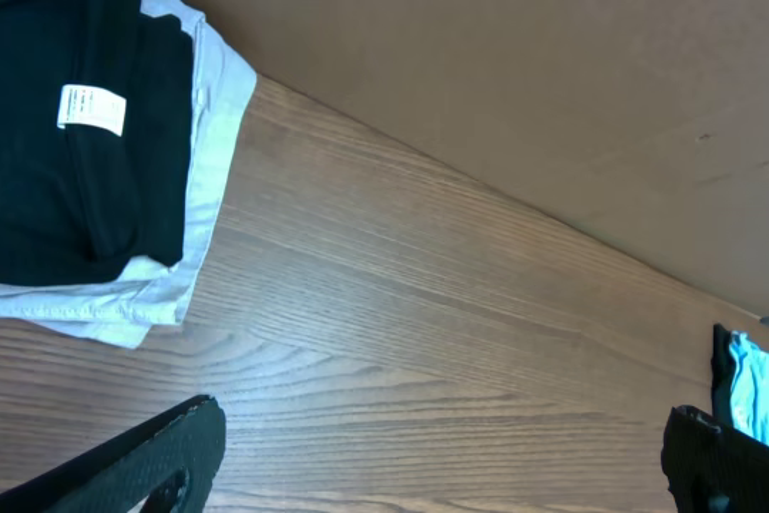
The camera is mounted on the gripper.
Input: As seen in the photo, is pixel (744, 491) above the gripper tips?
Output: No.
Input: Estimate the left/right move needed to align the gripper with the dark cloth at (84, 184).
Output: 21.2cm left to line up with the dark cloth at (84, 184).
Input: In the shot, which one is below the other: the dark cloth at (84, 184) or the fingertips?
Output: The fingertips appear below the dark cloth at (84, 184) in the shot.
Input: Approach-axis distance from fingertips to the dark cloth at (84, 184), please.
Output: Roughly 18.9cm.
